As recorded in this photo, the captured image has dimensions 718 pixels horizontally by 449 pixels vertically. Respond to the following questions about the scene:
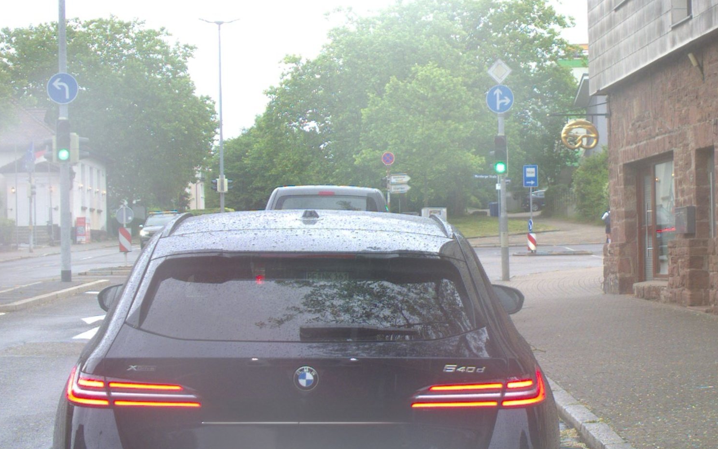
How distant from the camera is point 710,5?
20.3 m

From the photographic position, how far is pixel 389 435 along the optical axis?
5326 mm

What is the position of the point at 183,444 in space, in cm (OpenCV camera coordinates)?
(-58, 71, 543)

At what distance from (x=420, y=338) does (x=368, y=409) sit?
0.30m

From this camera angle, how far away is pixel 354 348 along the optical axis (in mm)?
5455

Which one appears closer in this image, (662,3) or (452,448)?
(452,448)

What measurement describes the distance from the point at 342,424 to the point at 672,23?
57.8 feet

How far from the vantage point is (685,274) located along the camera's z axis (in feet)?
73.6

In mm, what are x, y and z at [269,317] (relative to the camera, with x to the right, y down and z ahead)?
(-296, 306, 5497)

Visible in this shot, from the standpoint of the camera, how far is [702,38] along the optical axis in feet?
67.8

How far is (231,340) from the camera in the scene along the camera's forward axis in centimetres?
547

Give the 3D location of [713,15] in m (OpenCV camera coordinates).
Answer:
(4.28, -2.51, 20.05)

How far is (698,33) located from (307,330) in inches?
642

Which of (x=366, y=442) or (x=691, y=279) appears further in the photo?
(x=691, y=279)

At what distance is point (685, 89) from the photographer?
22.7 m

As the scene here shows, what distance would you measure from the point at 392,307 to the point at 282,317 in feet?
1.23

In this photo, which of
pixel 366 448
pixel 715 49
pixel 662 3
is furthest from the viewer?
pixel 662 3

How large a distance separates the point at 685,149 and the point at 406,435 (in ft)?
58.9

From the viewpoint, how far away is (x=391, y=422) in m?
5.48

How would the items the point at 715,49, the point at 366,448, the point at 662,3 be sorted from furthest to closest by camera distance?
the point at 662,3 → the point at 715,49 → the point at 366,448

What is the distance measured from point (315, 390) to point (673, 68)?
1869 cm

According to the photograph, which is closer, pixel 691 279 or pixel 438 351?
pixel 438 351

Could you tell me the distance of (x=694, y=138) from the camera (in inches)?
876
